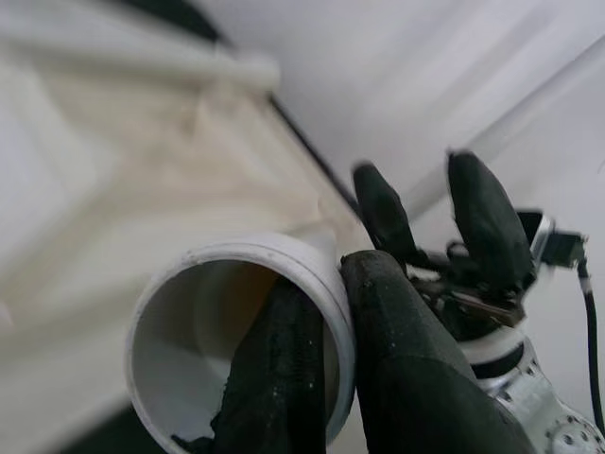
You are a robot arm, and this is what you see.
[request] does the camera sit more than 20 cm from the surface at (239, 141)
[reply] yes
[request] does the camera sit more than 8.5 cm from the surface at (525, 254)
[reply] yes
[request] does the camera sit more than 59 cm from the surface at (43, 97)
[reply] no
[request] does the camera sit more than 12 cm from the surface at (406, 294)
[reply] no
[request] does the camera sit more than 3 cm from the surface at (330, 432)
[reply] yes
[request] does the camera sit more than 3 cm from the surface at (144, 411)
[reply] yes
